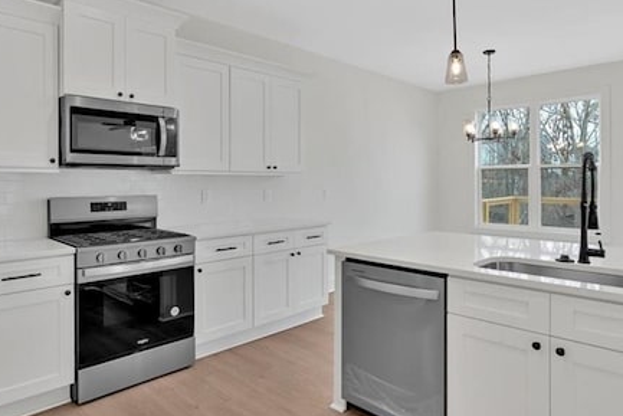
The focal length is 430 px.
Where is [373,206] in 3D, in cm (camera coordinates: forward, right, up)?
(563, 80, 3)

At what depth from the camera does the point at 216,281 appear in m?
3.20

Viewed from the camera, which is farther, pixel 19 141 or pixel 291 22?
pixel 291 22

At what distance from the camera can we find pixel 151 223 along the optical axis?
332cm

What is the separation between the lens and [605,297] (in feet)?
5.09

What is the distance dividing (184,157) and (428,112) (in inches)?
176

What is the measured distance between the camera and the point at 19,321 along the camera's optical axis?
7.47 feet

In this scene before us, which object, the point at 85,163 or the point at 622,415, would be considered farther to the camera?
the point at 85,163

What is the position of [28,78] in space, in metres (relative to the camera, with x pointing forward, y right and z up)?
(2.46, -1.67, 0.76)

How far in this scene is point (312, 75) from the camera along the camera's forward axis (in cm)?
433

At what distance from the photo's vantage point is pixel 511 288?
5.92 feet

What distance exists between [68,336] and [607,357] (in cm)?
261

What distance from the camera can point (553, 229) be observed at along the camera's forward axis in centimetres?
577

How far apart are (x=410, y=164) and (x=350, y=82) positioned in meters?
1.69

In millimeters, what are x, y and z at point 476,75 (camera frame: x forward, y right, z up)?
(5752, 2206, 1774)

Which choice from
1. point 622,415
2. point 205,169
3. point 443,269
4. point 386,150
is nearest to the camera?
point 622,415

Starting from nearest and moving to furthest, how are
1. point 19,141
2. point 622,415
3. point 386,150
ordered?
point 622,415 → point 19,141 → point 386,150

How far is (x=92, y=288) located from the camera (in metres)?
2.52

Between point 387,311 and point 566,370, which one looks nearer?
point 566,370

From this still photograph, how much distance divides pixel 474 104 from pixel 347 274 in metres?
4.95

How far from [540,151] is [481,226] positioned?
1.31 metres

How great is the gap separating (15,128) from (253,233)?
1.72 m

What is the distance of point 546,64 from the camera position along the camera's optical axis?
523cm
